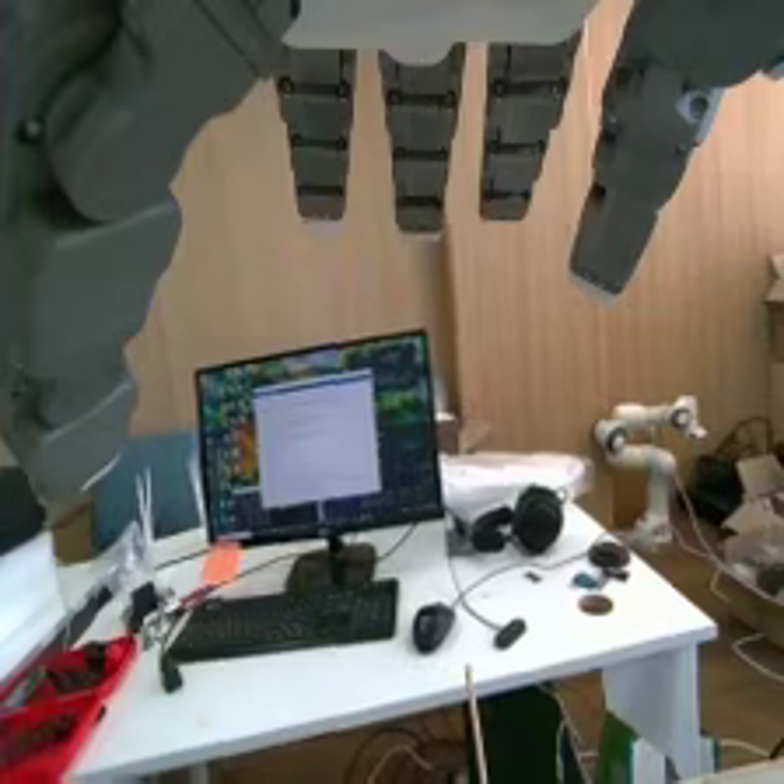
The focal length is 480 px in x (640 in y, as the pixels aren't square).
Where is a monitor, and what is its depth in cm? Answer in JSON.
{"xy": [323, 442], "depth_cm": 108.3}
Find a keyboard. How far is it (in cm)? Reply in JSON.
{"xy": [355, 614], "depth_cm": 92.9}
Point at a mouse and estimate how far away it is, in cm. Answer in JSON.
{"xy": [435, 624], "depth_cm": 82.8}
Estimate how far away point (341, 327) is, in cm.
273.6
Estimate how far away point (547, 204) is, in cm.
260.6
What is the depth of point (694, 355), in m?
2.801
